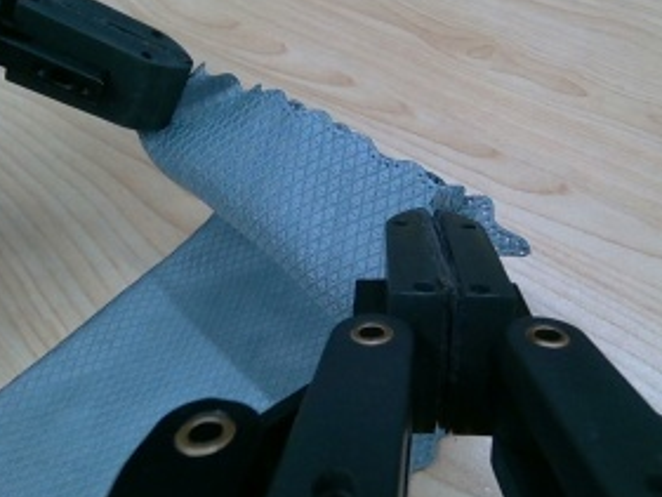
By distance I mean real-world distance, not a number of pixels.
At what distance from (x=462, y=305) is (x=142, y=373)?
139 mm

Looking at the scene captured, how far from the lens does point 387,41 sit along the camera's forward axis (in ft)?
0.889

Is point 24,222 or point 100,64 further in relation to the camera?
point 24,222

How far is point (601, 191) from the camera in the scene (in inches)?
7.61

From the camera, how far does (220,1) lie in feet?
1.046

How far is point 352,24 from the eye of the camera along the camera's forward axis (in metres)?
0.285

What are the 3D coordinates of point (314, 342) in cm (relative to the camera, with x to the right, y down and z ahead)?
(-0.5, 3.2, 17.8)

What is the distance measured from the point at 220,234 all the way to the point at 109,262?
0.046 meters

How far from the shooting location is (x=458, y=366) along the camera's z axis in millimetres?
78

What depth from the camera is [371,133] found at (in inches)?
9.16

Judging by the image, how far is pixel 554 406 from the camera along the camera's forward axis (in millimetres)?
56

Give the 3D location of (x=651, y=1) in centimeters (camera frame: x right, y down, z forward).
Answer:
(17.5, -13.6, 25.8)

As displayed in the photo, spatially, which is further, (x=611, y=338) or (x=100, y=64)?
(x=611, y=338)

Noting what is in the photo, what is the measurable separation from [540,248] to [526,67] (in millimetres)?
110

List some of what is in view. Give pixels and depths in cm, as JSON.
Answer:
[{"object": "cloth", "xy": [279, 203], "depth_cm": 12.0}]

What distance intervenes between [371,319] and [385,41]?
0.763 feet

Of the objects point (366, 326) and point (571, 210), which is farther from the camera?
point (571, 210)

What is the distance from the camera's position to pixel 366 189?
11.3 cm
